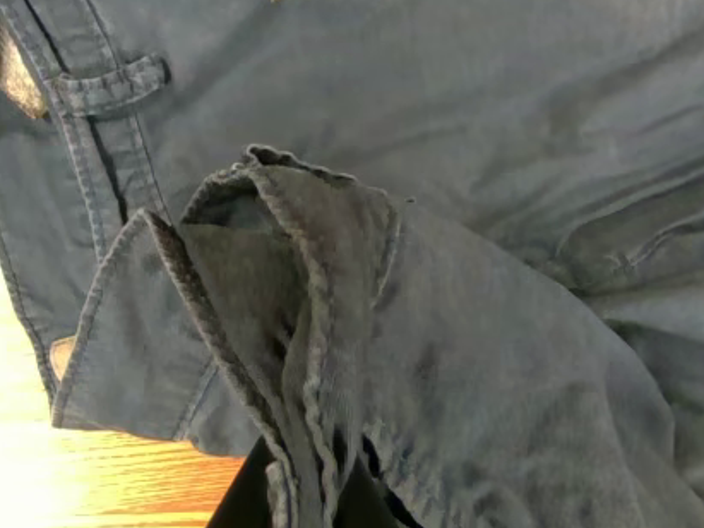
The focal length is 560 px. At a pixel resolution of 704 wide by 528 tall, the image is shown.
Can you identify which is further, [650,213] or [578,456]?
[650,213]

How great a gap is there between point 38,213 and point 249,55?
9.5 centimetres

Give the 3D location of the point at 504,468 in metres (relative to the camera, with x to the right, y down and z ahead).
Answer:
(0.058, 0.079, 0.219)

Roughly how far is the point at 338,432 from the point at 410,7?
0.612ft

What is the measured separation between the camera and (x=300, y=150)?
0.219 metres

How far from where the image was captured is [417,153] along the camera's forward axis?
229mm

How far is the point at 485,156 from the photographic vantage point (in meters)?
0.235

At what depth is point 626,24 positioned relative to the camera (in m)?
0.241

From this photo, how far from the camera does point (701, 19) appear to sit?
24.6 cm

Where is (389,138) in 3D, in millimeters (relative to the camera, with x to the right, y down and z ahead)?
(15, -51, 226)

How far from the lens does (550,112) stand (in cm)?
23.9

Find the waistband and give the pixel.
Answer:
[300, 384]

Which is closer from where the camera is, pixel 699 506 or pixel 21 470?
pixel 21 470

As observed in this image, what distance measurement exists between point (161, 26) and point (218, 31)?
0.020m

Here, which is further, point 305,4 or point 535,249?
point 535,249

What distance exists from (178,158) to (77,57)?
0.154ft

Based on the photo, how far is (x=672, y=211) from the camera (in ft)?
0.838

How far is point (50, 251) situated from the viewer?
18.7 cm
